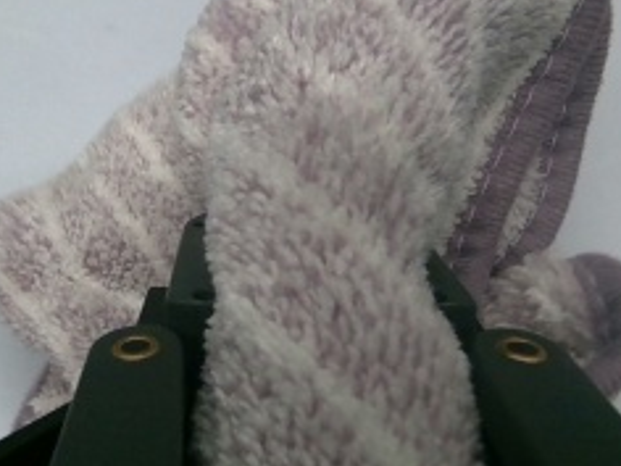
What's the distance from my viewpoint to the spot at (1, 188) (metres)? 0.149 metres
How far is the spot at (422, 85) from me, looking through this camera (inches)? 3.3 inches
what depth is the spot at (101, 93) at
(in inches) 6.6 inches
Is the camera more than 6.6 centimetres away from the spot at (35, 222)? yes
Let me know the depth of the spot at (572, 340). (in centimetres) 10.9 centimetres
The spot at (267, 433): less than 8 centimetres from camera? yes
